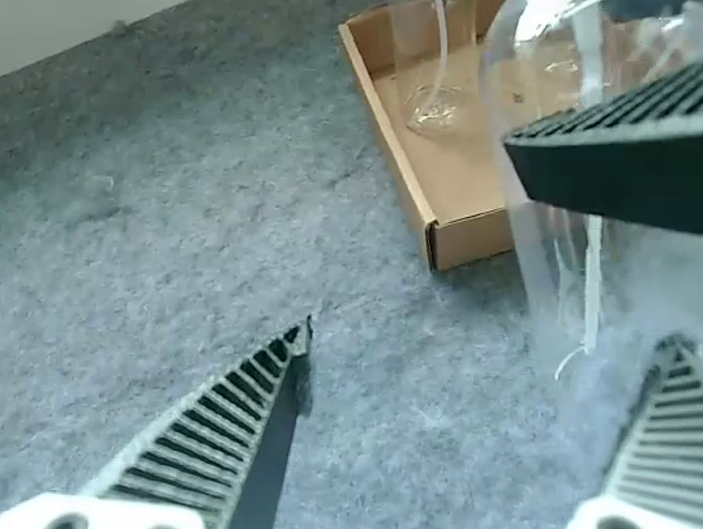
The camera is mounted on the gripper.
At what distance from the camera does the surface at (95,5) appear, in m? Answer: Roughly 0.42 metres from the viewpoint.
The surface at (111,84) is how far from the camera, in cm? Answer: It's about 40 centimetres away.
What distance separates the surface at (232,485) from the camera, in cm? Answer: Around 9 centimetres.
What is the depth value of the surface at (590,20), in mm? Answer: About 108 millimetres from the camera.
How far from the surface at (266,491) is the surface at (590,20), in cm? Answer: approx 10 centimetres
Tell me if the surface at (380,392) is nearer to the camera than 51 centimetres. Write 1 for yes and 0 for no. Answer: 1
